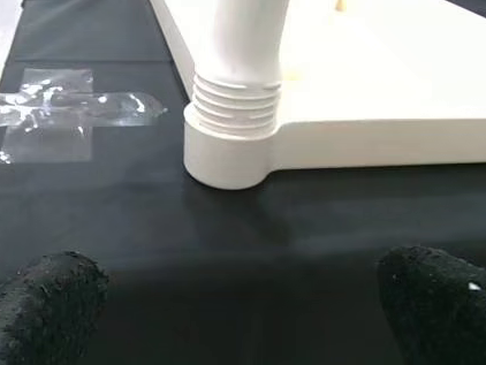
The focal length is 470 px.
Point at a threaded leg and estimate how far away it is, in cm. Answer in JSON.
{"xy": [245, 67], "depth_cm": 24.0}
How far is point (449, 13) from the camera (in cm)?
52.1
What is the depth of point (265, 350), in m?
0.26
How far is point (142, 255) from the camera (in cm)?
23.9
